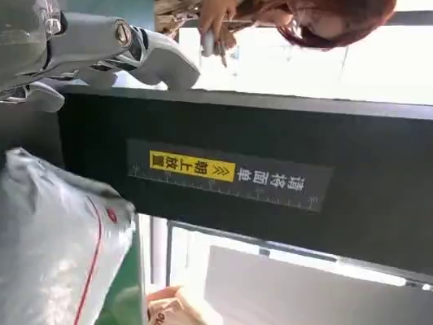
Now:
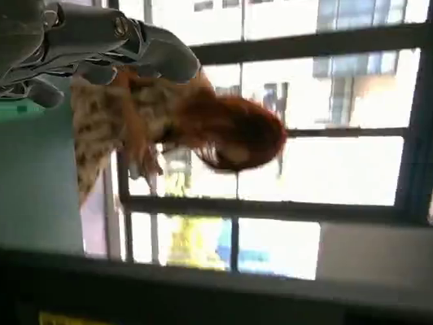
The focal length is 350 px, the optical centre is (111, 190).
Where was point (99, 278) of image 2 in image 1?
[222, 110]
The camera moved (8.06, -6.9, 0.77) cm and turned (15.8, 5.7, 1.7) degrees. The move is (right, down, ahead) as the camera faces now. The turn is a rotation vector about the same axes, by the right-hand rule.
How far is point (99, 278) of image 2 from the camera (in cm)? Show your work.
Match in image 1: (222, 110)
Lens distortion: small
With the camera's turn undone = (222, 110) rotated by (-15.8, -5.7, -1.7) degrees = (181, 206)
Shift in x = 181 - 99 = 82 px
Pixels from centre = 181 - 111 = 70 px
Depth = (focal length × move right - pixels from centre × move ahead) / shift = (350 × 8.06 - 70 × 0.77) / 82 = (2821 - 53.9) / 82 = 2767.1 / 82 = 33.7 cm
